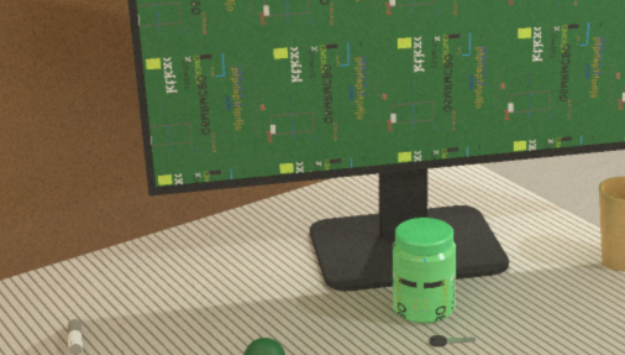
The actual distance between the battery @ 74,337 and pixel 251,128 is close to 0.30 meters.
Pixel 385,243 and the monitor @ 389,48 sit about 0.25 meters from each other.
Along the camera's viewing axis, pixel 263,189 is 1.75 meters out.
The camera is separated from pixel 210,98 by 1.36 meters.
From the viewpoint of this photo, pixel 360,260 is 1.44 meters away.
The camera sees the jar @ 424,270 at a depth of 1.29 meters.
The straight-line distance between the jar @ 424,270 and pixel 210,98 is 0.30 meters.
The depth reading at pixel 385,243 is 1.48 meters.
